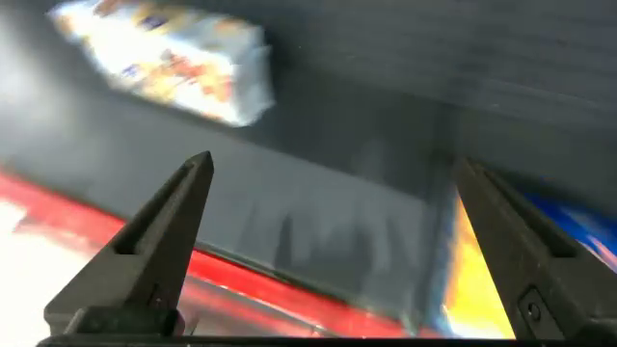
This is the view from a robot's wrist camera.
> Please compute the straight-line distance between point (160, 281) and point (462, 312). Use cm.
~24.9 centimeters
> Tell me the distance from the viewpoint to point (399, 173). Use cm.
~37.7 centimeters
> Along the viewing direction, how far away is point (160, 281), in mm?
~81 millimeters
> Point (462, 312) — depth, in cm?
~25.3 centimeters
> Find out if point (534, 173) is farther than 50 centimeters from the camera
no
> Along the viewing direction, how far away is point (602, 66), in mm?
~337 millimeters
